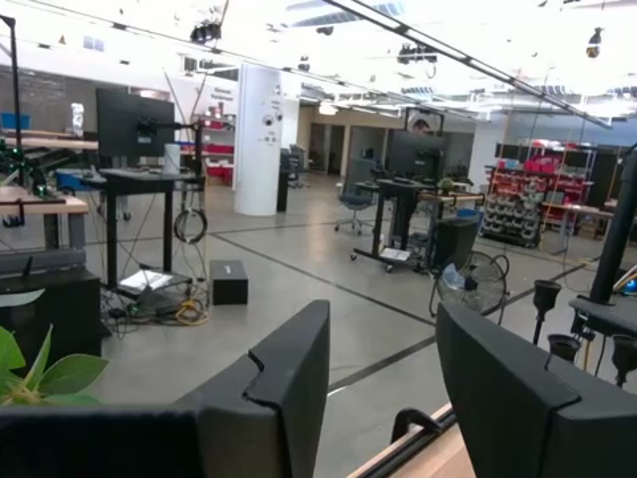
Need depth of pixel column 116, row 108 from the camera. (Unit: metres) It's 2.850 m away.
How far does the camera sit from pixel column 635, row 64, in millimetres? Roughly 4579 mm.
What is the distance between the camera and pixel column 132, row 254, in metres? 3.778 m, roughly.
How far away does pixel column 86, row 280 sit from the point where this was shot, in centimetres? Depth: 240.1 cm.
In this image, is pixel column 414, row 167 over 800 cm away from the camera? nope
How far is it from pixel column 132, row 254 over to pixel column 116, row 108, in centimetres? 137.7 cm
